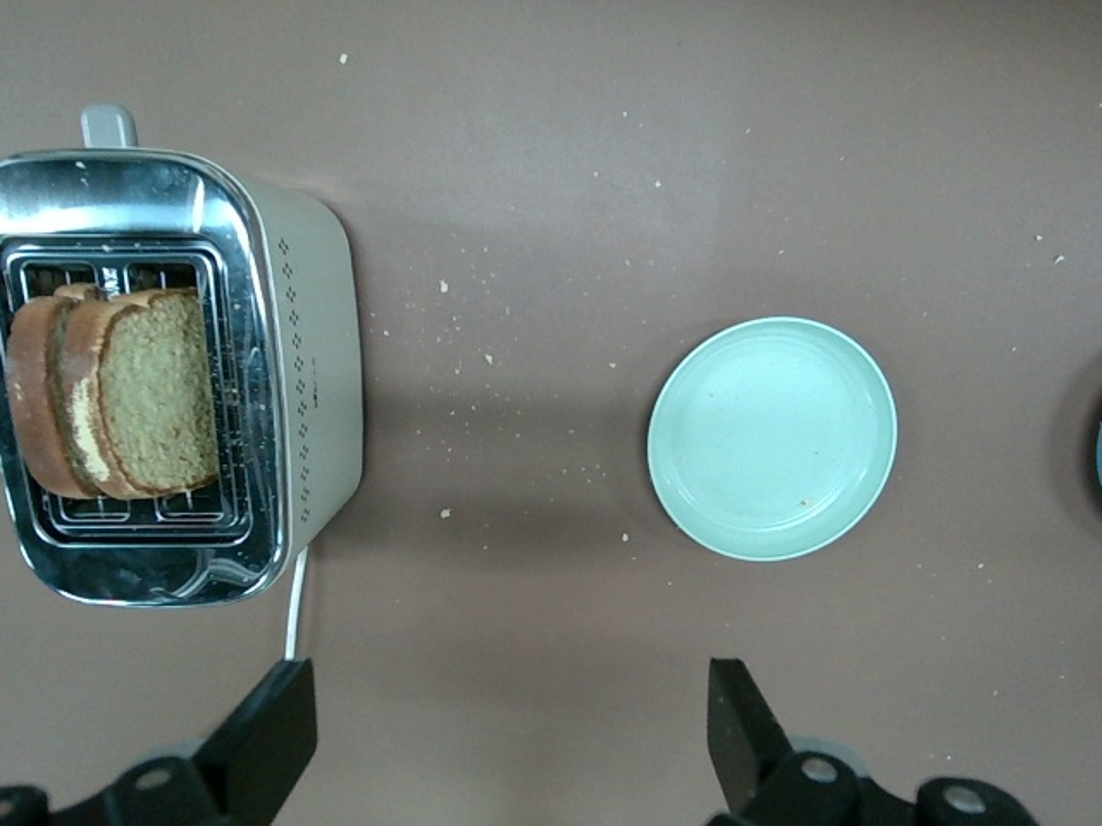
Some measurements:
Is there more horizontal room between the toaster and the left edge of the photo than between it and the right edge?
no
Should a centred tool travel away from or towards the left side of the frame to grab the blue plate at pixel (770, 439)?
away from
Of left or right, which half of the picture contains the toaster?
left
